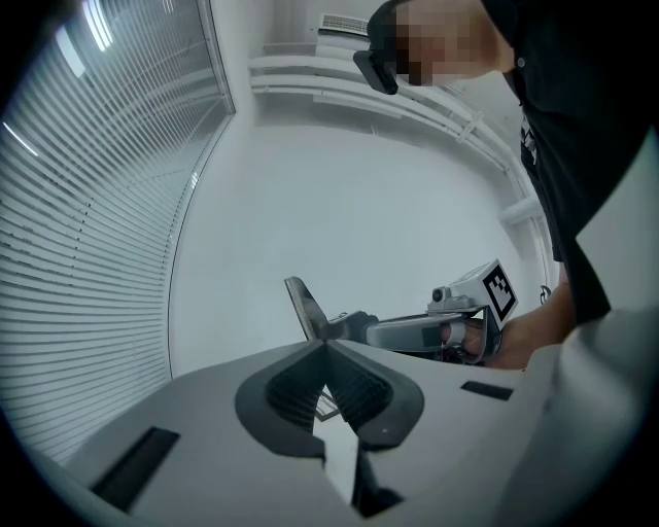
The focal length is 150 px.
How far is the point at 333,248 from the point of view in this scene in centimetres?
86.4

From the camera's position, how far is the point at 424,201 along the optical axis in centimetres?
109.1

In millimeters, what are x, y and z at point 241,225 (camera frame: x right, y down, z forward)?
(-489, -208, 791)

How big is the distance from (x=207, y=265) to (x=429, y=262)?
4.478ft

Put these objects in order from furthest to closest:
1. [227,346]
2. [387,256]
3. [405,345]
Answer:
[387,256]
[227,346]
[405,345]

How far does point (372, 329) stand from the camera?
0.487ft

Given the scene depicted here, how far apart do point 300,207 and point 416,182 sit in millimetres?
1004

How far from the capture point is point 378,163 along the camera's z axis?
110.8 centimetres

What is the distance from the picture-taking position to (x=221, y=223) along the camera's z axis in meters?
0.78

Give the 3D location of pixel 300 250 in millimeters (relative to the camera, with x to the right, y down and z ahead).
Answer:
(-154, -66, 820)

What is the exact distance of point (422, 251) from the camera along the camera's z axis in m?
0.97

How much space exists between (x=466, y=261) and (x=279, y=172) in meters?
1.60

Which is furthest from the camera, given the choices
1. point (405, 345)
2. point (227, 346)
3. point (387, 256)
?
point (387, 256)

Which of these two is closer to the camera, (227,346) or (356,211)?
(227,346)

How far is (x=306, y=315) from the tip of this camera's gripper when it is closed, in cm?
6.3

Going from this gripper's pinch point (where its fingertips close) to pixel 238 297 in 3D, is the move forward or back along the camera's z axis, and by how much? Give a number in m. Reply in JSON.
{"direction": "forward", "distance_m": 0.574}

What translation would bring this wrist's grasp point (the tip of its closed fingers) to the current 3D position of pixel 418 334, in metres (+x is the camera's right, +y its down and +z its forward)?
(0.078, 0.015, 0.020)

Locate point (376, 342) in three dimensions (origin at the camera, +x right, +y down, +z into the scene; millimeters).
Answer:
(48, 81, 144)

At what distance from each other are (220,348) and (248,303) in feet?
0.89

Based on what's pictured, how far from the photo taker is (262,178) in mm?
910

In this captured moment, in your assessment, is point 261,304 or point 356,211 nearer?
point 261,304

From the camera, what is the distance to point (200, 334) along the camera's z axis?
61.3cm

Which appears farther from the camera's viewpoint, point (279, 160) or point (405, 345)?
point (279, 160)

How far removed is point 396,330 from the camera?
0.451 feet

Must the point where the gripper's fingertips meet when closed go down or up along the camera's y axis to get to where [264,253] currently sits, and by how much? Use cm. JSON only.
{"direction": "up", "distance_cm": 10.2}

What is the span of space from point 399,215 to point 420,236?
21.4 cm

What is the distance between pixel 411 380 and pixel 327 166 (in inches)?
48.29
